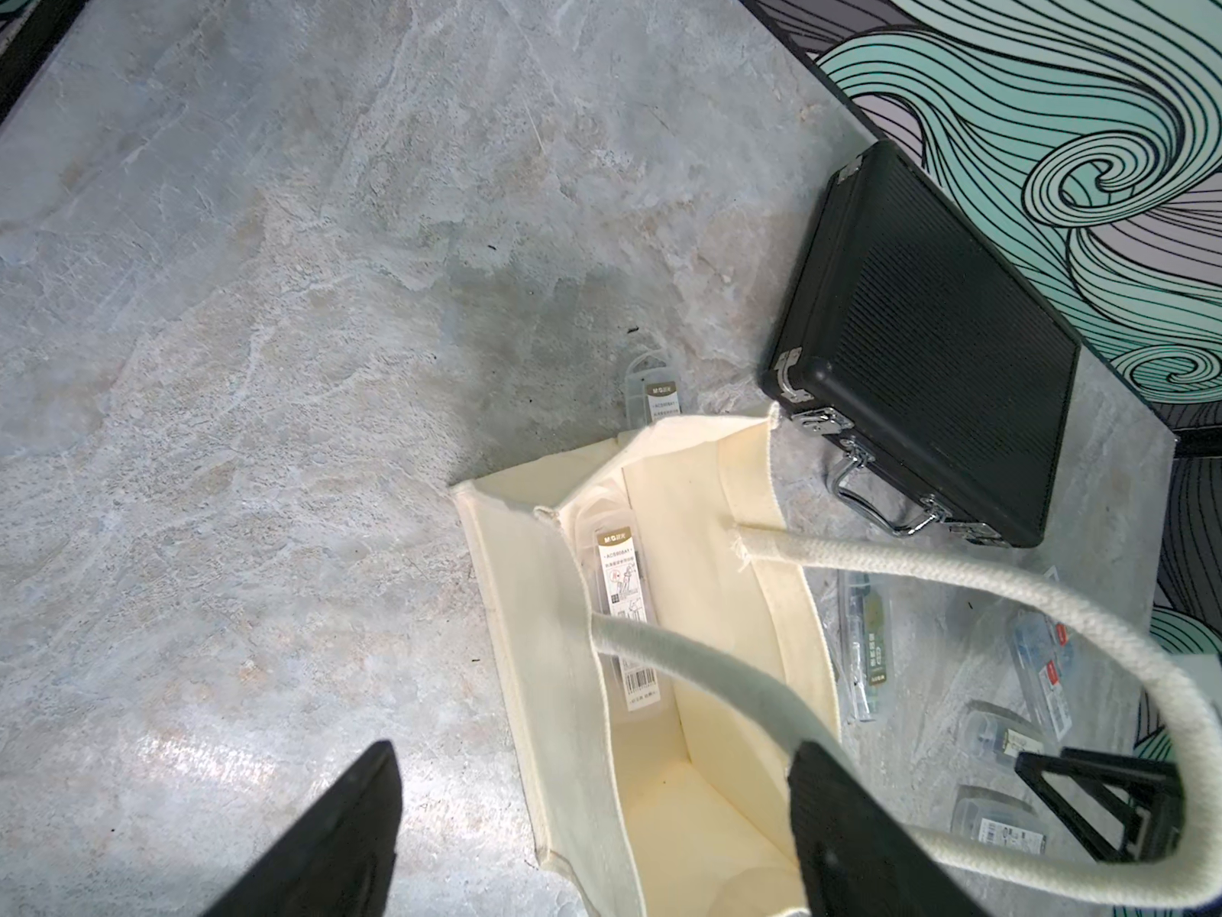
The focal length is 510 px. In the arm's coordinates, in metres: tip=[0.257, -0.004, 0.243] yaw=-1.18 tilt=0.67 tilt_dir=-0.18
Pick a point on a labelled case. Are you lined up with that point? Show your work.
Labelled case: pixel (921, 361)
Where the gripper would land if it went straight down: (440, 585)
Error right in the image ≈ 0.366 m
Error up in the image ≈ 0.156 m
Image right, in the arm's axes = (cos(yaw), sin(yaw)) = (cos(-1.18), sin(-1.18)) = (0.381, -0.925)
Image up, in the arm's axes = (-sin(yaw), cos(yaw)) = (0.925, 0.381)
Move = error right · image right + error up · image up = 0.366 · (0.381, -0.925) + 0.156 · (0.925, 0.381) = (0.284, -0.279) m
Goal = tip + move = (0.257, -0.004) + (0.284, -0.279) = (0.541, -0.283) m
Distance to move = √(0.284² + (-0.279)²) = 0.398 m
Lined up (within 0.02 m)? 0.398 ≥ 0.02, so no
